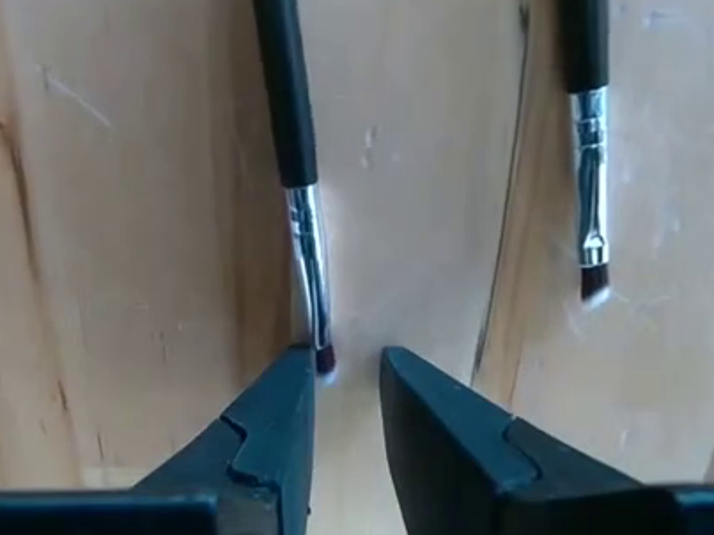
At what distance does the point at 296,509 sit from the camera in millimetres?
74

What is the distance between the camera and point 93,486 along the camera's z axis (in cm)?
11.8

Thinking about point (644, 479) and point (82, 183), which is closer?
point (82, 183)

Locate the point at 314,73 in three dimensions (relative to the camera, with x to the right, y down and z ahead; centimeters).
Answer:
(-0.7, -3.0, 9.1)

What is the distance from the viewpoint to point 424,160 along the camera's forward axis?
9.8 cm

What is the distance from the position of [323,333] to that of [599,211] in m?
0.052

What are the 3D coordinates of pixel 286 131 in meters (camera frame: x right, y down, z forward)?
(-0.011, -0.021, 0.091)

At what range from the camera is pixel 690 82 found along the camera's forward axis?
9.7 cm

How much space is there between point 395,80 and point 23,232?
2.68 inches

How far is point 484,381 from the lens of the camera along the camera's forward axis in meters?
0.116

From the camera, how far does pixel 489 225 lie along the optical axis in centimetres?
10.4

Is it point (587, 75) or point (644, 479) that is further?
point (644, 479)

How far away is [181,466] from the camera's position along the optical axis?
0.202ft

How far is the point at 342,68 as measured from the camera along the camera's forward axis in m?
0.091

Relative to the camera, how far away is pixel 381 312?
4.27 inches

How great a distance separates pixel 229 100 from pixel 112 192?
2.5 cm

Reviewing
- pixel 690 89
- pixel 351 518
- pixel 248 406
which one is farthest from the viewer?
pixel 351 518

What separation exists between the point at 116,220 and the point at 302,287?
1.35 inches

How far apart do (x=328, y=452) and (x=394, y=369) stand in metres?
0.034

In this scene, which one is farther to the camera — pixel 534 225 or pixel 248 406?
pixel 534 225

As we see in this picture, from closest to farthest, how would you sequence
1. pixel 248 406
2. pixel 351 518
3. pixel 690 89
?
1. pixel 248 406
2. pixel 690 89
3. pixel 351 518

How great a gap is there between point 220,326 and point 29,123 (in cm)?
4.7

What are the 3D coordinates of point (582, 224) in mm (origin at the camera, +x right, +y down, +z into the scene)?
(38, -7, 103)
